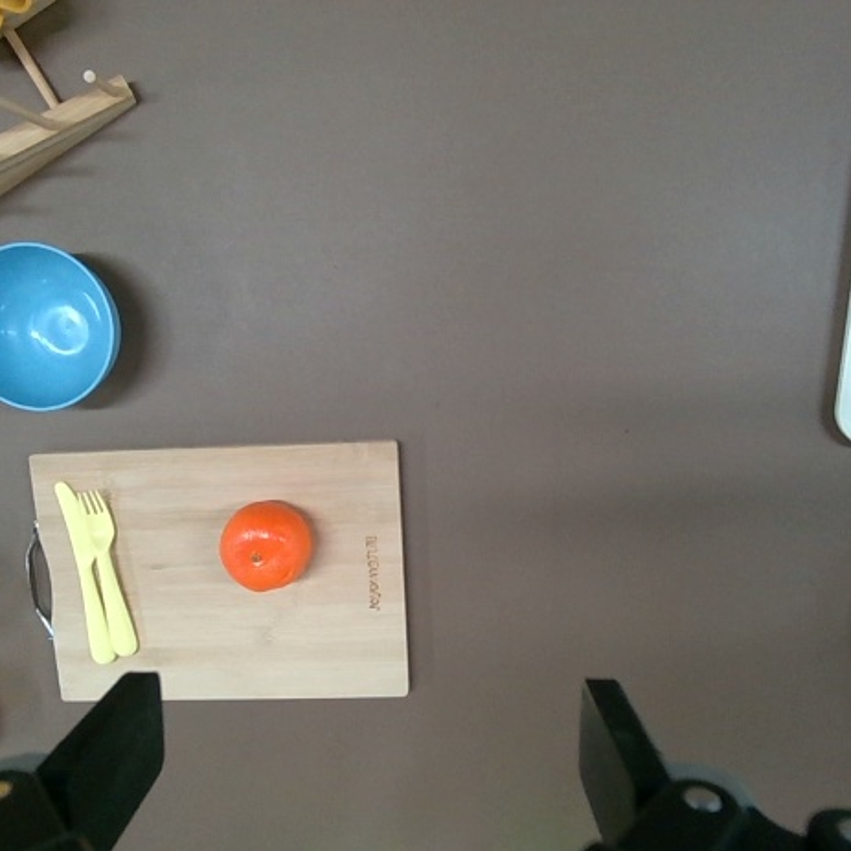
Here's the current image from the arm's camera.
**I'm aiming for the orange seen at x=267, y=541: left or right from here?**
Left

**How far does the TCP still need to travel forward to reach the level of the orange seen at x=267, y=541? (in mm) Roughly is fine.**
412 millimetres

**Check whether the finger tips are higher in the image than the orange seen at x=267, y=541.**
No

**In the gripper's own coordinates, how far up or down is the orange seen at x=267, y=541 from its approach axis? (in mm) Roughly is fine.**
Down 49 millimetres

